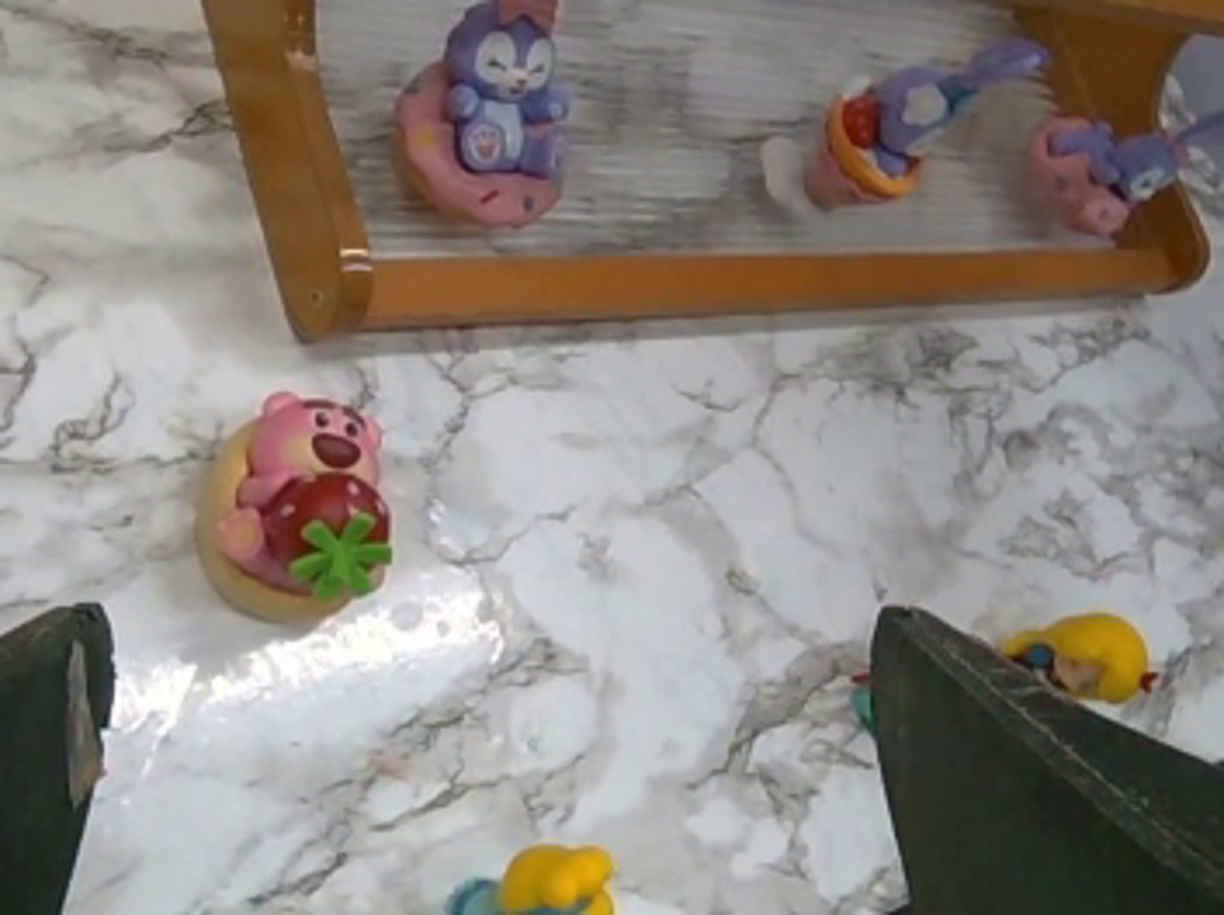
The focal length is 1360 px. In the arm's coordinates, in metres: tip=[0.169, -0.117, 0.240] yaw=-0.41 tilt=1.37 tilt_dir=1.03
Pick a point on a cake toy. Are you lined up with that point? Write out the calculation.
Cake toy: pixel (292, 518)
Going straight down, the gripper lands at: (32, 909)
Gap right in the picture ≈ 0.042 m
Gap up in the picture ≈ 0.094 m
Picture right, in the arm's axes = (cos(yaw), sin(yaw)) = (cos(-0.41), sin(-0.41)) = (0.917, -0.399)
Picture up, in the arm's axes = (-sin(yaw), cos(yaw)) = (0.399, 0.917)
Move = gap right · picture right + gap up · picture up = 0.042 · (0.917, -0.399) + 0.094 · (0.399, 0.917) = (0.076, 0.069) m
Goal = tip + move = (0.169, -0.117) + (0.076, 0.069) = (0.245, -0.048) m
Length of the move = √(0.076² + 0.069²) = 0.103 m
Lined up (within 0.02 m)? 0.103 ≥ 0.02, so no
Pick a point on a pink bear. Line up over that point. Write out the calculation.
Pink bear: pixel (299, 434)
Going straight down, the gripper lands at: (32, 909)
Gap right in the picture ≈ 0.045 m
Gap up in the picture ≈ 0.124 m
Picture right, in the arm's axes = (cos(yaw), sin(yaw)) = (cos(-0.41), sin(-0.41)) = (0.917, -0.399)
Picture up, in the arm's axes = (-sin(yaw), cos(yaw)) = (0.399, 0.917)
Move = gap right · picture right + gap up · picture up = 0.045 · (0.917, -0.399) + 0.124 · (0.399, 0.917) = (0.091, 0.096) m
Goal = tip + move = (0.169, -0.117) + (0.091, 0.096) = (0.260, -0.021) m
Length of the move = √(0.091² + 0.096²) = 0.132 m
Lined up already (within 0.02 m)? 0.132 ≥ 0.02, so no
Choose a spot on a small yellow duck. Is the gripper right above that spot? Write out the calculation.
Small yellow duck: pixel (546, 909)
Going straight down, the gripper lands at: (32, 909)
Gap right in the picture ≈ 0.118 m
Gap up in the picture ≈ 0.002 m
Picture right, in the arm's axes = (cos(yaw), sin(yaw)) = (cos(-0.41), sin(-0.41)) = (0.917, -0.399)
Picture up, in the arm's axes = (-sin(yaw), cos(yaw)) = (0.399, 0.917)
Move = gap right · picture right + gap up · picture up = 0.118 · (0.917, -0.399) + 0.002 · (0.399, 0.917) = (0.109, -0.045) m
Goal = tip + move = (0.169, -0.117) + (0.109, -0.045) = (0.278, -0.162) m
Length of the move = √(0.109² + (-0.045)²) = 0.118 m
Lined up (within 0.02 m)? 0.118 ≥ 0.02, so no
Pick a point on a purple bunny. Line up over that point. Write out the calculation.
Purple bunny: pixel (501, 53)
Going straight down, the gripper lands at: (32, 909)
Gap right in the picture ≈ 0.089 m
Gap up in the picture ≈ 0.257 m
Picture right, in the arm's axes = (cos(yaw), sin(yaw)) = (cos(-0.41), sin(-0.41)) = (0.917, -0.399)
Picture up, in the arm's axes = (-sin(yaw), cos(yaw)) = (0.399, 0.917)
Move = gap right · picture right + gap up · picture up = 0.089 · (0.917, -0.399) + 0.257 · (0.399, 0.917) = (0.184, 0.200) m
Goal = tip + move = (0.169, -0.117) + (0.184, 0.200) = (0.353, 0.083) m
Length of the move = √(0.184² + 0.200²) = 0.272 m
Lined up already (within 0.02 m)? 0.272 ≥ 0.02, so no
